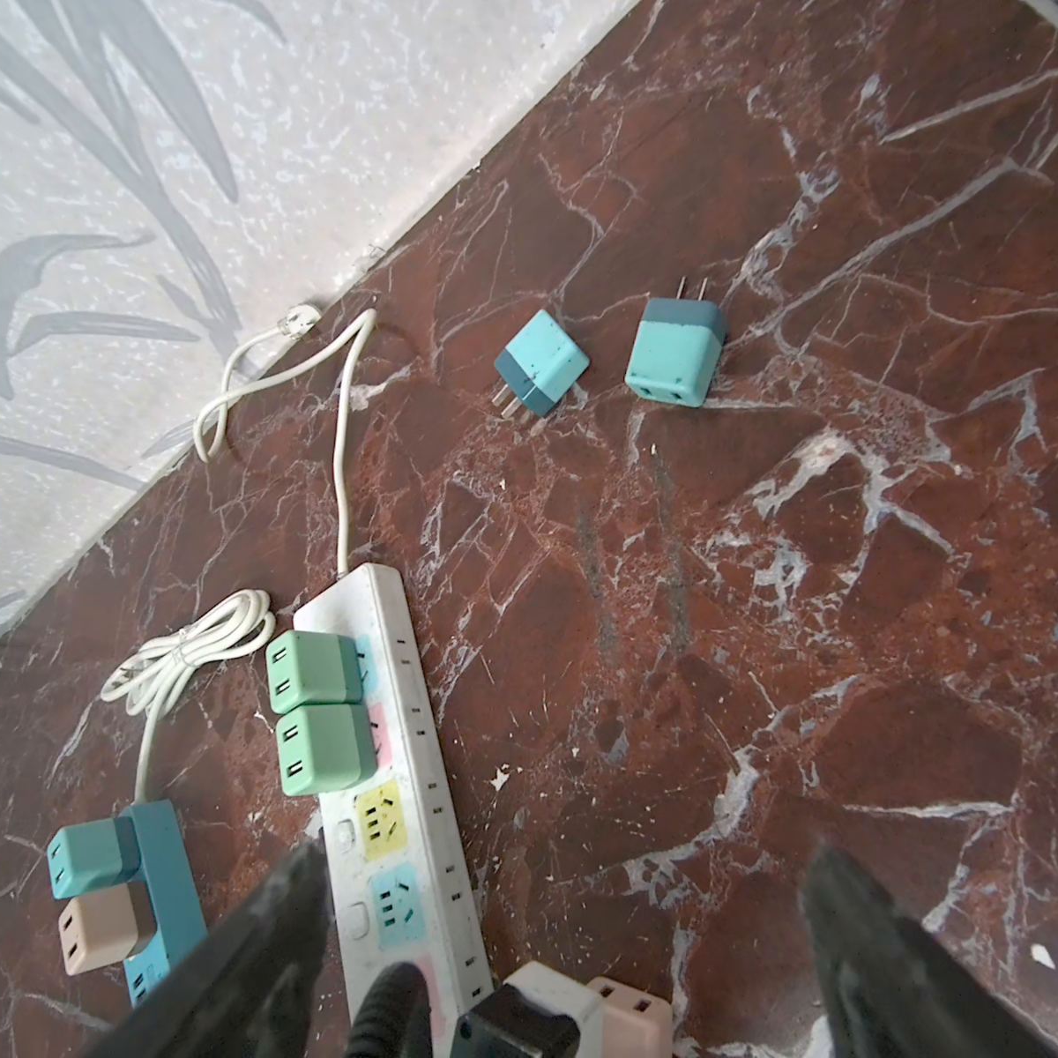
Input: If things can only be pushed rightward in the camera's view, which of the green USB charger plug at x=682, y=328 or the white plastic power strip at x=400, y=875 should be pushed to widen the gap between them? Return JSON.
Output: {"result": "the green USB charger plug"}
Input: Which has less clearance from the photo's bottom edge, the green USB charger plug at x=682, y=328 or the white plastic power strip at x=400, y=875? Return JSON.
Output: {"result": "the white plastic power strip"}
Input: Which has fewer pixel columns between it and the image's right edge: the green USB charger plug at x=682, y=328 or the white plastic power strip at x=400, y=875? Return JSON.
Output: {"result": "the green USB charger plug"}
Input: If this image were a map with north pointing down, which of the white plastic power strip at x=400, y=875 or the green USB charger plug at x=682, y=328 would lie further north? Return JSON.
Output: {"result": "the white plastic power strip"}
